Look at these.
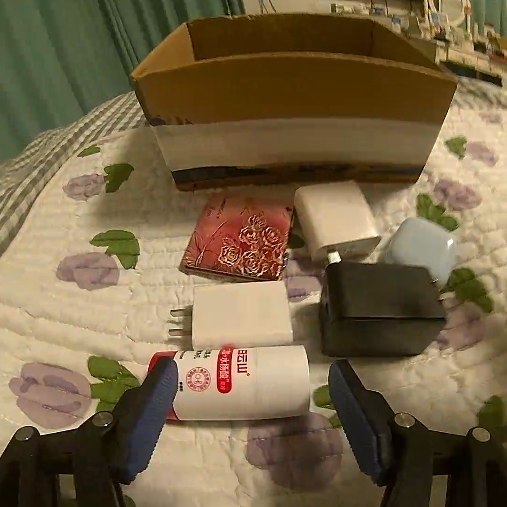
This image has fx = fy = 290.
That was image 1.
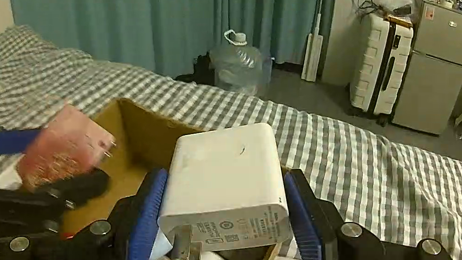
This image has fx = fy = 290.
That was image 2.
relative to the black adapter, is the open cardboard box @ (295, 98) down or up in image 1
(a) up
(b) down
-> (a)
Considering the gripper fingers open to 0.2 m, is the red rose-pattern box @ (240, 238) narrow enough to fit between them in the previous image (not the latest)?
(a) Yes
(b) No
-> (a)
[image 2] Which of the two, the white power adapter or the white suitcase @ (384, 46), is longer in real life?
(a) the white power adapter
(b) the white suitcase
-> (b)
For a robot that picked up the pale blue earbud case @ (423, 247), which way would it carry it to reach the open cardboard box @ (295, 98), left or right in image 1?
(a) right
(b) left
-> (b)
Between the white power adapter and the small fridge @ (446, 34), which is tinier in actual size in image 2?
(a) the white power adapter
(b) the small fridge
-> (a)
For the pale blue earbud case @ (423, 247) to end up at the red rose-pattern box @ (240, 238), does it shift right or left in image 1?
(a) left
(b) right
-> (a)
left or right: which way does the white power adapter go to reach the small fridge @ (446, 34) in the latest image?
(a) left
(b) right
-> (b)
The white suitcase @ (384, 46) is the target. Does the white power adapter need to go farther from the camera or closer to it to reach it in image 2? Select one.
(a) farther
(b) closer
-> (a)
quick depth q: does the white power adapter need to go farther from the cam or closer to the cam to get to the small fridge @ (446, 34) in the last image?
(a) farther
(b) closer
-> (a)
